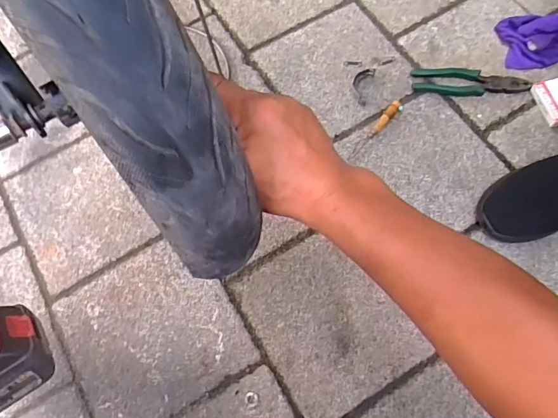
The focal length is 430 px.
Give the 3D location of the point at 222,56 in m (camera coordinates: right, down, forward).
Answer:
(-0.106, -0.289, 0.812)

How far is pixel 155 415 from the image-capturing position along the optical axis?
23.95 inches

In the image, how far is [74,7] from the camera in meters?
0.170

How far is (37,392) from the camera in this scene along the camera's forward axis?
0.623 metres

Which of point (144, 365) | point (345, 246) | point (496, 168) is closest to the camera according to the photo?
point (345, 246)

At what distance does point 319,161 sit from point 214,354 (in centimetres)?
41.4

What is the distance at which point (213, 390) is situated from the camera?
24.17 inches

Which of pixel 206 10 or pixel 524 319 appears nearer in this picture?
pixel 524 319

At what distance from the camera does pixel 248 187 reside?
0.251 meters

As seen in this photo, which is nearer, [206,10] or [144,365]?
[144,365]

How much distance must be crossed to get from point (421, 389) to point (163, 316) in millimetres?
389

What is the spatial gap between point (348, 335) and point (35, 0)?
572 mm

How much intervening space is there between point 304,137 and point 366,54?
0.545 m

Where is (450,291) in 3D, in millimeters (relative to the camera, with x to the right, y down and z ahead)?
(106, 51, 266)

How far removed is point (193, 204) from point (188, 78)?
0.208 feet

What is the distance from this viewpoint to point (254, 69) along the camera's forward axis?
80.4cm

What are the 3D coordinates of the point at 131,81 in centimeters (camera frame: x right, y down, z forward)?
(-6.2, -5.4, 18.2)

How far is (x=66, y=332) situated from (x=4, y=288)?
0.133m

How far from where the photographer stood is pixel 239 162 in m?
0.234

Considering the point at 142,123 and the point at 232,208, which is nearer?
the point at 142,123

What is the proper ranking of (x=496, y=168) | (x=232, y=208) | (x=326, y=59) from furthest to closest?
1. (x=326, y=59)
2. (x=496, y=168)
3. (x=232, y=208)

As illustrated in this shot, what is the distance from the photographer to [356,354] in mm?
623

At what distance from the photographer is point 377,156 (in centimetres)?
72.4
